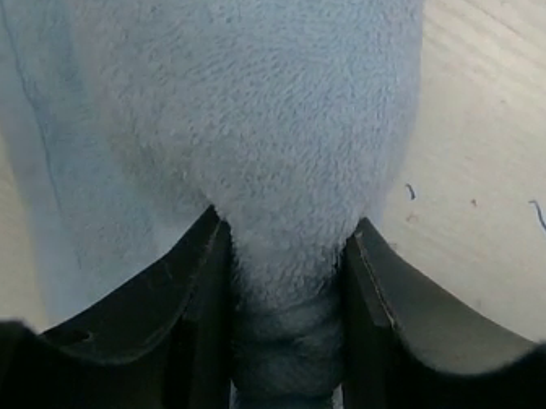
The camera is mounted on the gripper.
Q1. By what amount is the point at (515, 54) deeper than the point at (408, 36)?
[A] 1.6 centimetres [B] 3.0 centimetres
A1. B

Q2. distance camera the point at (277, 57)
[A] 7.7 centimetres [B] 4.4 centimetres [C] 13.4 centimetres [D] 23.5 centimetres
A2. C

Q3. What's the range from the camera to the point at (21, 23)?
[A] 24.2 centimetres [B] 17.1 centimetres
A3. B

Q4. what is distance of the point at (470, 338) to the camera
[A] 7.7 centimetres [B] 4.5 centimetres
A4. A

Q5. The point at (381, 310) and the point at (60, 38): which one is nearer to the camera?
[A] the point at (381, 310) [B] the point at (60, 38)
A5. A

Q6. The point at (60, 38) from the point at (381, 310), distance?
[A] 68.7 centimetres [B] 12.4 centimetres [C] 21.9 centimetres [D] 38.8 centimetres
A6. B

